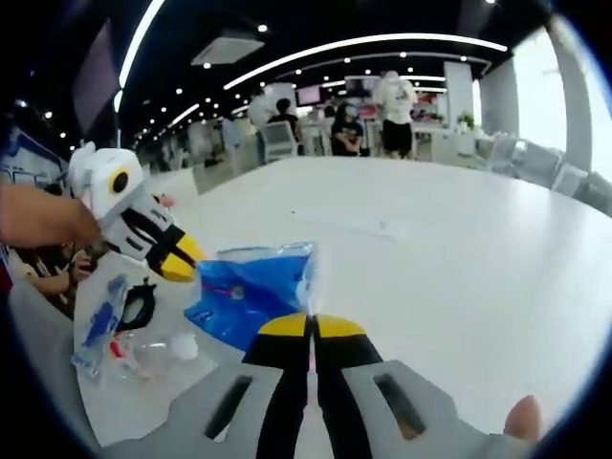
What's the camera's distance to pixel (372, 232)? ~34 cm
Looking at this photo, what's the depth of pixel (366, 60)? ~375 cm
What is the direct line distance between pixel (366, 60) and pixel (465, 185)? ~533 cm
